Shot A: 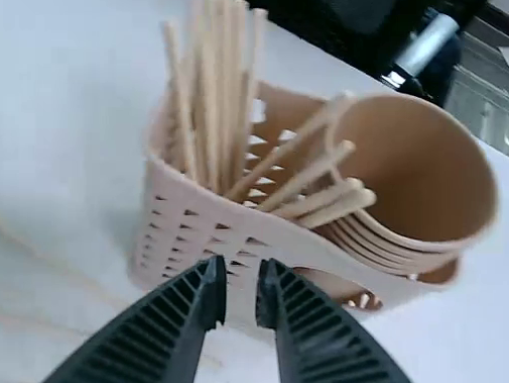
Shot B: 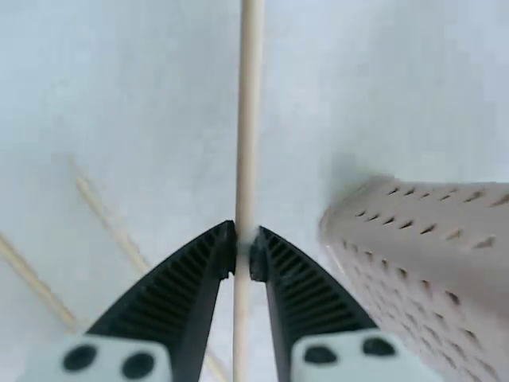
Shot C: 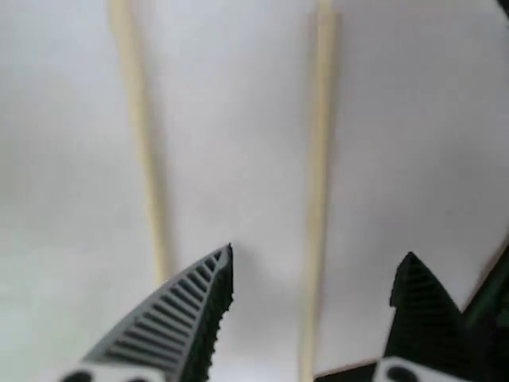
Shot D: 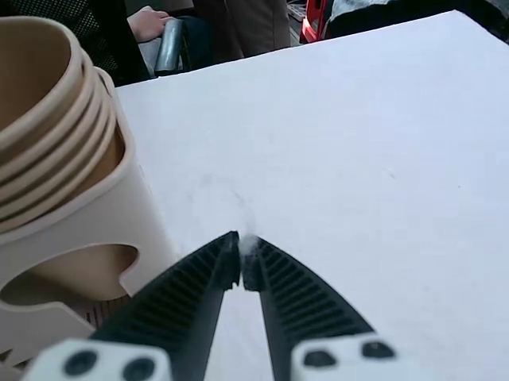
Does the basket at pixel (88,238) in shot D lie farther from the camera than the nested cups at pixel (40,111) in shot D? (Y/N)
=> Y
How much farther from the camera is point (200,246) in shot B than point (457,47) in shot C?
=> 2.7cm
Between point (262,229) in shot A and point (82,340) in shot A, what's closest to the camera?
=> point (262,229) in shot A
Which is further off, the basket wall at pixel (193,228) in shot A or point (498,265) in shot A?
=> point (498,265) in shot A
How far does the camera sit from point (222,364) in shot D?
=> roughly 22.1cm
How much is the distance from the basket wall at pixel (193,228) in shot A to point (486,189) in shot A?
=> roughly 12.6cm
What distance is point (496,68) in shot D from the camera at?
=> roughly 38.3cm
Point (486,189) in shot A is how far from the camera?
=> roughly 18.5cm
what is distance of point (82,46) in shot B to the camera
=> roughly 22.4cm
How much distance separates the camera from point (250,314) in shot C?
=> roughly 15.6cm
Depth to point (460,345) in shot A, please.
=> roughly 37.0cm
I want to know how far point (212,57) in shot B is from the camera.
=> roughly 24.1cm
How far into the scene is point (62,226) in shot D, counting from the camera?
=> roughly 11.0cm
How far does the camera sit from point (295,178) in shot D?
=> roughly 30.7cm
